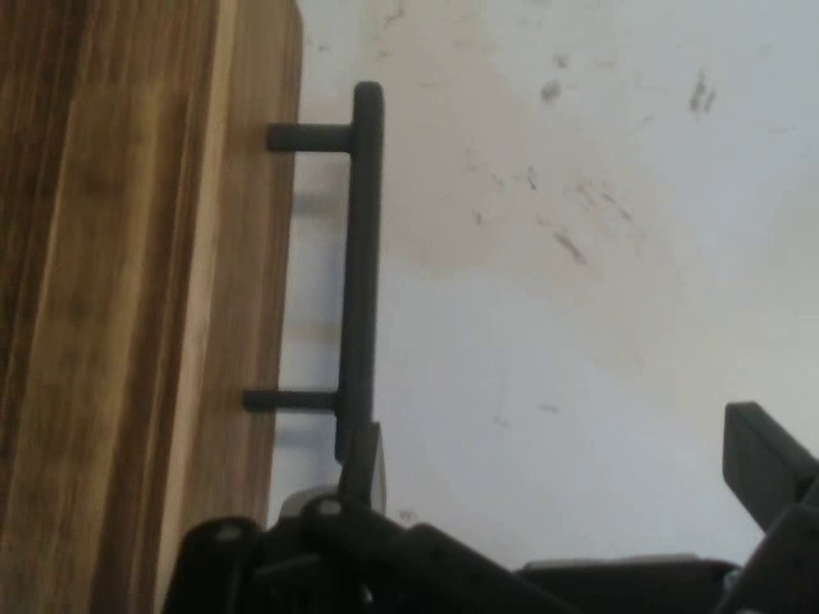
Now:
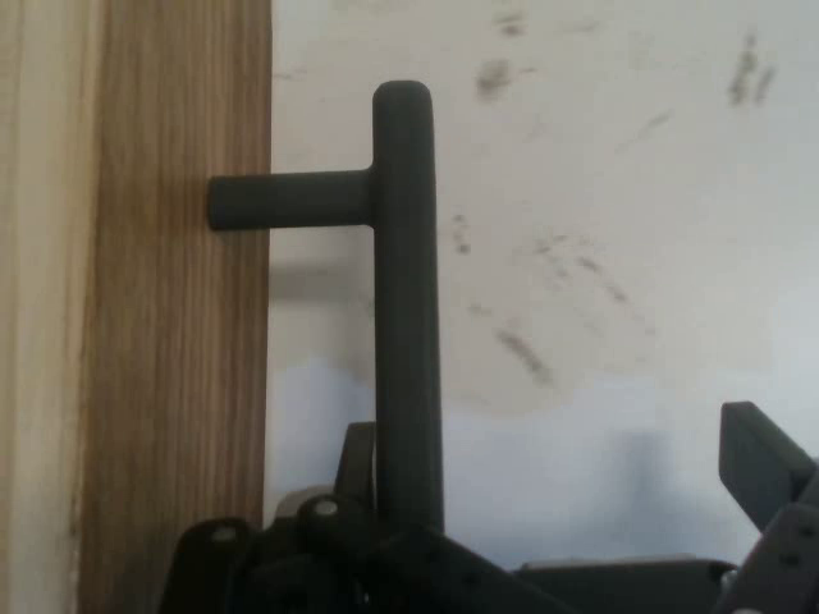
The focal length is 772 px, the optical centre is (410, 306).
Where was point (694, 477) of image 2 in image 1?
[661, 317]
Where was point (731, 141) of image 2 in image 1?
[689, 132]
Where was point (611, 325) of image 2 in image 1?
[616, 233]
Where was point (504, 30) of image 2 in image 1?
[557, 64]
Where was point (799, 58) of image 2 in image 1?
[730, 87]
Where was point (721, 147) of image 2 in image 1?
[683, 136]
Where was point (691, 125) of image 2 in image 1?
[666, 123]
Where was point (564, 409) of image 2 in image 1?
[587, 279]
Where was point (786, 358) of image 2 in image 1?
[716, 254]
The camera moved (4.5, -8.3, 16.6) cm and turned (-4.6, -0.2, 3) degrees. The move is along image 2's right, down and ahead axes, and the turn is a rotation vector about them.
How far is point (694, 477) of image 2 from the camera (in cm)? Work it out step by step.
Match in image 1: (661, 317)
Lens distortion: small
With the camera's turn undone = (661, 317) rotated by (4.6, 0.2, -3) degrees = (663, 242)
Parallax in y = 242 - 477 = -235 px
Pixels from centre = 242 - 306 = -64 px
Depth = (focal length * move down - pixels from centre * move ahead) / parallax = (772 * (-8.3) - (-64) * 16.6) / (-235) = (-6407.6 - (-1062.4)) / (-235) = -5345.2 / (-235) = 22.7 cm
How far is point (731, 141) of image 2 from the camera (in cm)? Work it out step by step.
Match in image 1: (689, 132)
Lens distortion: small
With the camera's turn undone = (689, 132) rotated by (4.6, 0.2, -3) degrees = (687, 50)
Parallax in y = 50 - 141 = -91 px
Pixels from centre = 50 - 306 = -256 px
Depth = (focal length * move down - pixels from centre * move ahead) / parallax = (772 * (-8.3) - (-256) * 16.6) / (-91) = (-6407.6 - (-4249.6)) / (-91) = -2158 / (-91) = 23.7 cm
